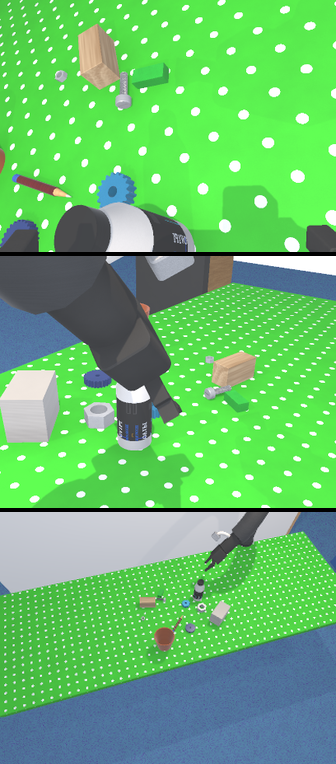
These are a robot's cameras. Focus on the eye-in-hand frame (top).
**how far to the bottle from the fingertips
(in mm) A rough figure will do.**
70 mm

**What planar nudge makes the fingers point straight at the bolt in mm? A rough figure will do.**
37 mm left / 30 mm up

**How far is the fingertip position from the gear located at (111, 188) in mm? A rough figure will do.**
193 mm

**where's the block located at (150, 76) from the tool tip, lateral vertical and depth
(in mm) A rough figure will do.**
5 mm left / 56 mm up / 231 mm forward

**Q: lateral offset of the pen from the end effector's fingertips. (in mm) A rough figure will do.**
139 mm left

